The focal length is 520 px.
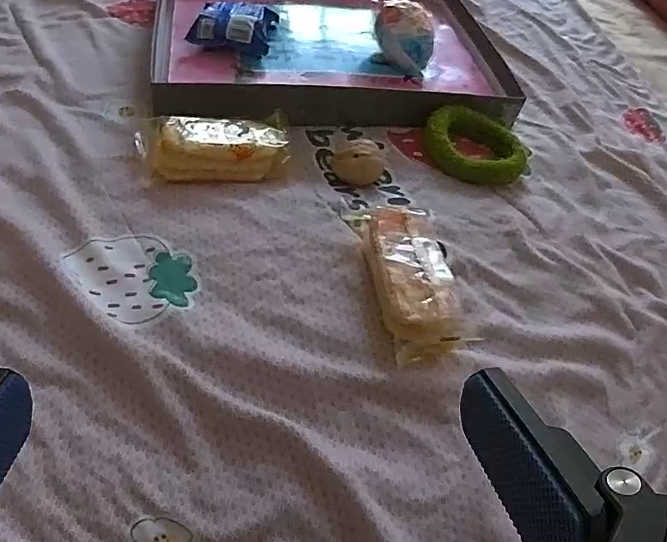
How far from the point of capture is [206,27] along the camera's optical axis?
38.4 centimetres

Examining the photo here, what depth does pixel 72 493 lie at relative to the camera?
19.2cm

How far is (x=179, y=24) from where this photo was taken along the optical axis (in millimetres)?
413

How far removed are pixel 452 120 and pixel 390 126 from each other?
50 millimetres

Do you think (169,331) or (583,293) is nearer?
(169,331)

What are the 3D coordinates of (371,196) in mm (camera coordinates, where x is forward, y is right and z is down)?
(341, 25, -49)

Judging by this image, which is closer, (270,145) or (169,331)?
(169,331)

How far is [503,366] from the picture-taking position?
0.888ft

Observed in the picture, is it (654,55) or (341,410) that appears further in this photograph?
(654,55)

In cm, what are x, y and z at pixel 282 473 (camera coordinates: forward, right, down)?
(21.8, -2.0, 9.1)

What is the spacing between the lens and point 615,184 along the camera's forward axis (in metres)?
0.401

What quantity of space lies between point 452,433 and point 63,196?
0.839ft

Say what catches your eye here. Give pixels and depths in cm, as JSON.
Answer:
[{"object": "cracker pack", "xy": [414, 286], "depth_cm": 26.4}, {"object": "bed", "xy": [260, 320], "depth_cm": 26.6}]

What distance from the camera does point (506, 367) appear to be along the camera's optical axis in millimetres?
270

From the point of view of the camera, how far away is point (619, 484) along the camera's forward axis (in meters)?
0.075

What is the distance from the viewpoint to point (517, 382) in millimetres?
265

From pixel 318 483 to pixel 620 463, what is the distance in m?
0.177
